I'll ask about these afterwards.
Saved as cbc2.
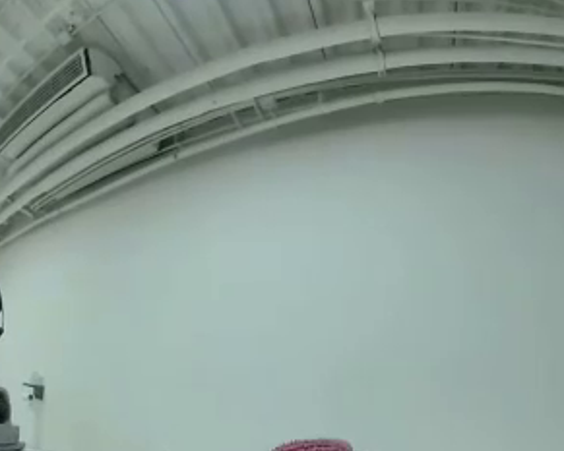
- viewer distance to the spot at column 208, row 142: 6.1 feet
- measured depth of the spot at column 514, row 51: 3.6 feet
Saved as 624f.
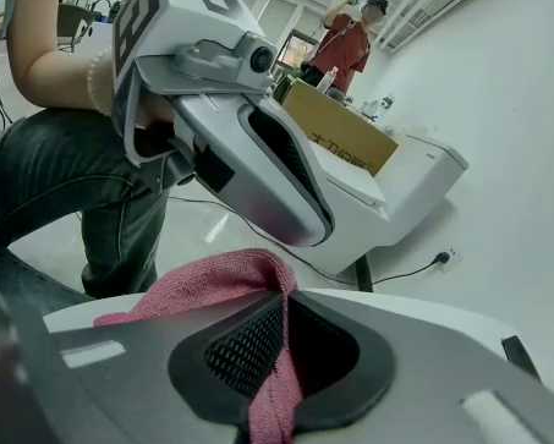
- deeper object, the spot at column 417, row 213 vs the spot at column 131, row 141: the spot at column 417, row 213
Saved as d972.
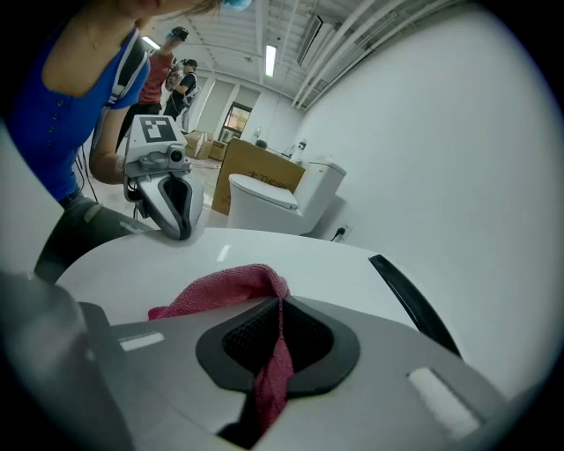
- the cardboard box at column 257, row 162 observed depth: 3.3 feet
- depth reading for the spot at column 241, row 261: 0.5 feet
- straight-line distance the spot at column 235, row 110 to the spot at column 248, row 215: 15.3 feet
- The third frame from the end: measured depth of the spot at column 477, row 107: 4.7 feet
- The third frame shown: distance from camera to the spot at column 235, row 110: 10.8 feet
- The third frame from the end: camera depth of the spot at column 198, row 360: 4.1 feet
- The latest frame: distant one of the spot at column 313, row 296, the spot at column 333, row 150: the spot at column 333, row 150
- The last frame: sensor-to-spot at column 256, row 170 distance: 3.4 feet
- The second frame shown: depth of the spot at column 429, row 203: 1.8 feet
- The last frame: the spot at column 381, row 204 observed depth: 1.7 feet
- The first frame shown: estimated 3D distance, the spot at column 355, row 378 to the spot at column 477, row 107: 5.2 feet
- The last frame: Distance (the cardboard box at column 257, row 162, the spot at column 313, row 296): 3.5 feet
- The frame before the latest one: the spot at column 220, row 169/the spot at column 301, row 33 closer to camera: the spot at column 220, row 169
